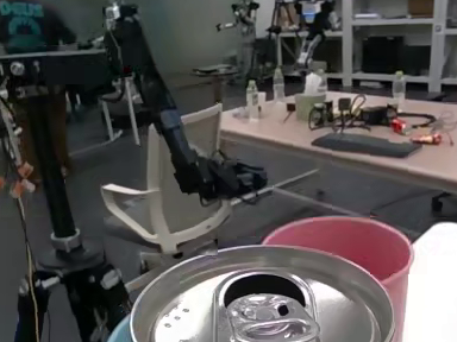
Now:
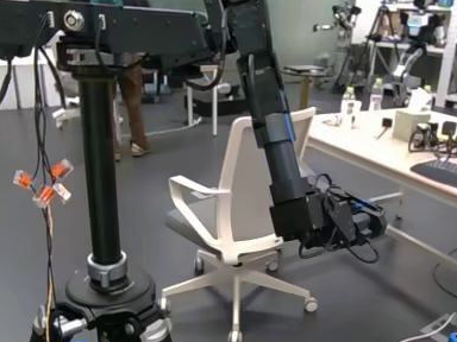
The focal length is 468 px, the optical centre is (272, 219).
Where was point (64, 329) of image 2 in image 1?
[44, 285]
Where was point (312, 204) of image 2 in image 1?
[201, 166]
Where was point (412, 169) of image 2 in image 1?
[313, 143]
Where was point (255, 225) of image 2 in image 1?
[187, 215]
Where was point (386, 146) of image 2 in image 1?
[290, 128]
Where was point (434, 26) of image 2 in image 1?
[328, 12]
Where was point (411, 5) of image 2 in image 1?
out of view
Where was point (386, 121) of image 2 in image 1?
[290, 106]
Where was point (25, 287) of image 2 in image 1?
out of view
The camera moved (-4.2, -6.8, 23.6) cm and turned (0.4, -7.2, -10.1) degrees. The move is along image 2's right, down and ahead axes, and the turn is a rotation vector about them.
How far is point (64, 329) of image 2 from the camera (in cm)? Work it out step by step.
In image 1: (44, 285)
Lens distortion: small
Corrected for the turn = (44, 285) rotated by (-0.4, 7.2, 10.1) degrees = (105, 251)
Shift in y = 251 - 329 = -78 px
Pixels from centre = 251 - 219 = 32 px
Depth = (focal length * move down - pixels from centre * move ahead) / shift = (468 * (-6.8) - 32 * 23.6) / (-78) = (-3182.4 - 755.2) / (-78) = -3937.6 / (-78) = 50.5 cm
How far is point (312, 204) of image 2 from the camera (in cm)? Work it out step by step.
In image 1: (201, 166)
Lens distortion: small
Corrected for the turn = (201, 166) rotated by (-0.4, 7.2, 10.1) degrees = (270, 163)
Shift in x = 270 - 312 = -42 px
Pixels from centre = 270 - 272 = -2 px
Depth = (focal length * move right - pixels from centre * move ahead) / shift = (468 * (-4.2) - (-2) * 23.6) / (-42) = (-1965.6 - (-47.2)) / (-42) = -1918.4 / (-42) = 45.7 cm
